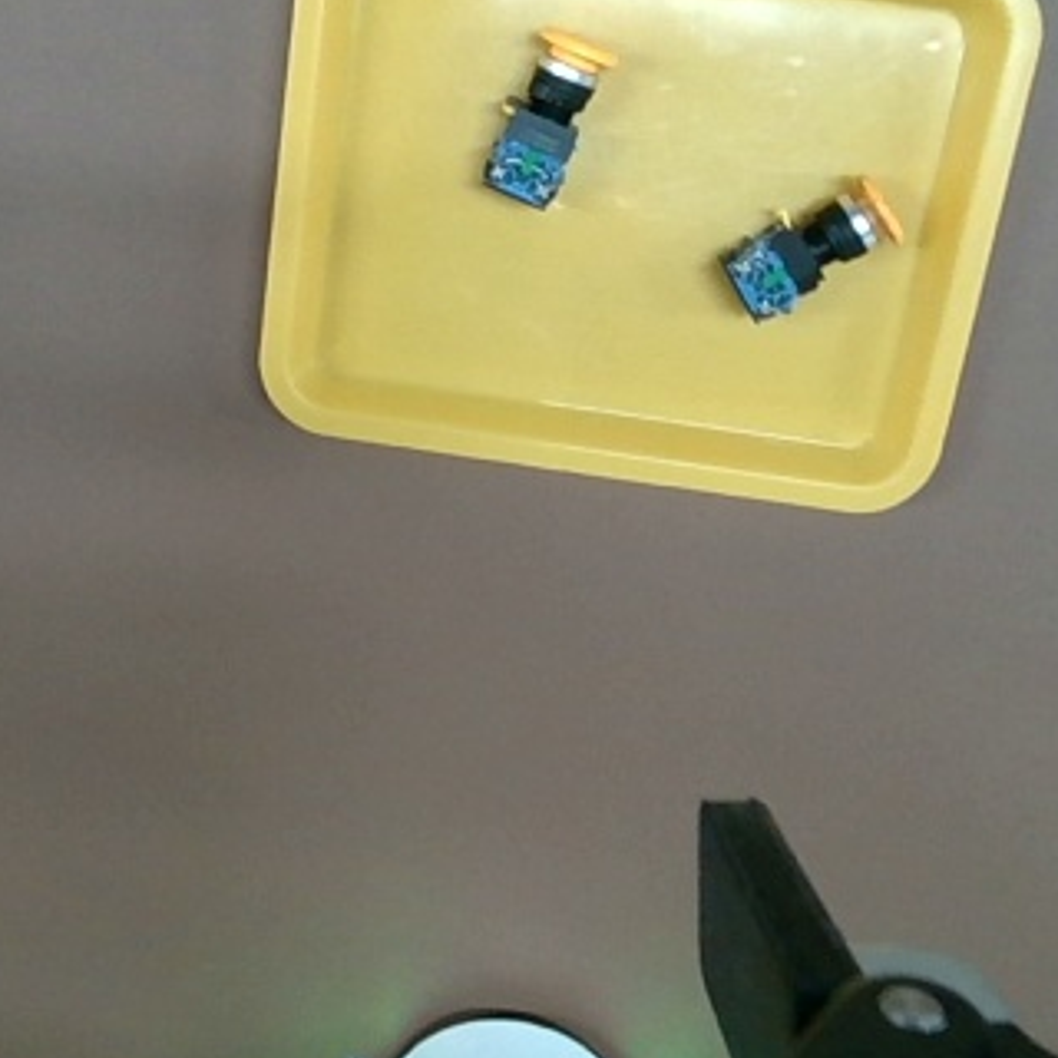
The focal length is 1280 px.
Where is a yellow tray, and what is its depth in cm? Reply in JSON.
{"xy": [447, 319], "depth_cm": 65.1}
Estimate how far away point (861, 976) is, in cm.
11.4
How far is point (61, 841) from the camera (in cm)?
75.3
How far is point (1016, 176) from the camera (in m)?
0.603
